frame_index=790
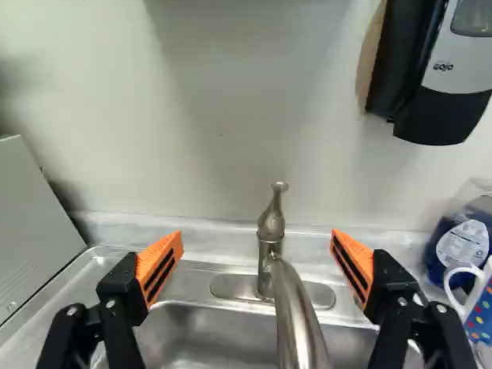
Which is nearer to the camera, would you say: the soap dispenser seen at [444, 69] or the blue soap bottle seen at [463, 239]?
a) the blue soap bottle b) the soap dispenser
b) the soap dispenser
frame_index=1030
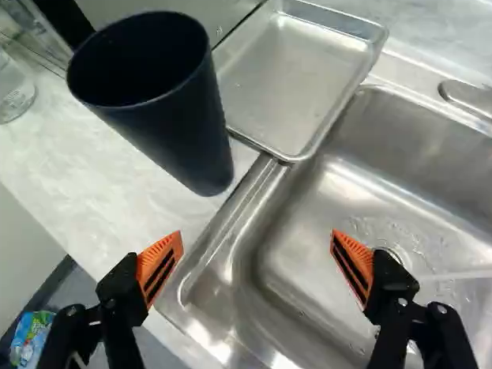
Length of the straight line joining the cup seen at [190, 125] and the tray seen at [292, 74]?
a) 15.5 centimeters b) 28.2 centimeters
b) 28.2 centimeters
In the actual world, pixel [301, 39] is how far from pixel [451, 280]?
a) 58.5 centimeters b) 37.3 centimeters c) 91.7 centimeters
a) 58.5 centimeters
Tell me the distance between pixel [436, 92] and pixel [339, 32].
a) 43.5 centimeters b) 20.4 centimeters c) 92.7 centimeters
b) 20.4 centimeters
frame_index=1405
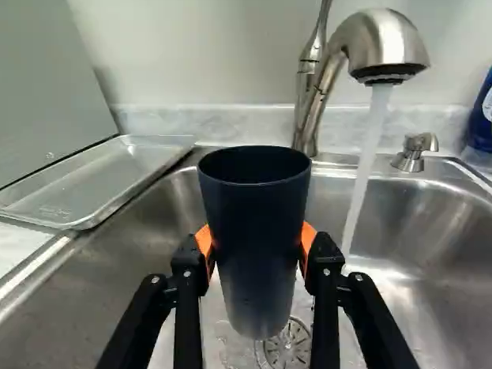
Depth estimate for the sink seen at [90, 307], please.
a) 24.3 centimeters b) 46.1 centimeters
a) 24.3 centimeters
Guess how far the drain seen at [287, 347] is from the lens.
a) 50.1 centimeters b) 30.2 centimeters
b) 30.2 centimeters
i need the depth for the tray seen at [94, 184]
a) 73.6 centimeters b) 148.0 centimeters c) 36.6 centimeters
c) 36.6 centimeters
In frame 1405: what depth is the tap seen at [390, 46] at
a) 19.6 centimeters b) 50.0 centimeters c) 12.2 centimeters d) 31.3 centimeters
c) 12.2 centimeters
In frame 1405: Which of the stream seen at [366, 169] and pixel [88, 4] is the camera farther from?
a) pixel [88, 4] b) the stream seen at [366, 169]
a) pixel [88, 4]
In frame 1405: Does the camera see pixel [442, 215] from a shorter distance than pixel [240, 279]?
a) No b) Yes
a) No
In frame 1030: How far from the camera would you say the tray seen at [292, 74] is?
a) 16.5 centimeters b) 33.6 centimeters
b) 33.6 centimeters
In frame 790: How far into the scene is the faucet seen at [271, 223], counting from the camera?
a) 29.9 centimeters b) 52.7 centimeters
a) 29.9 centimeters
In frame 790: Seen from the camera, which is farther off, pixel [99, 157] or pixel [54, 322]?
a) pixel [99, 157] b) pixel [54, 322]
a) pixel [99, 157]
